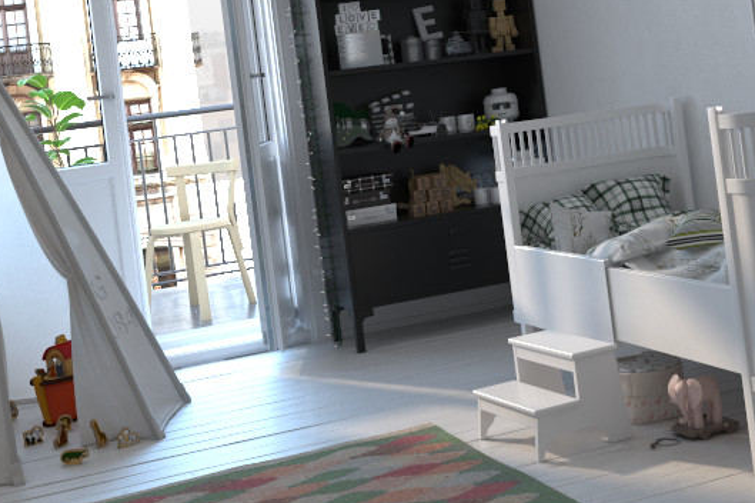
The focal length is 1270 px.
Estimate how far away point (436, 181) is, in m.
5.12
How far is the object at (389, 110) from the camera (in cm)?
516.6
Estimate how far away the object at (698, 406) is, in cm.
320.8
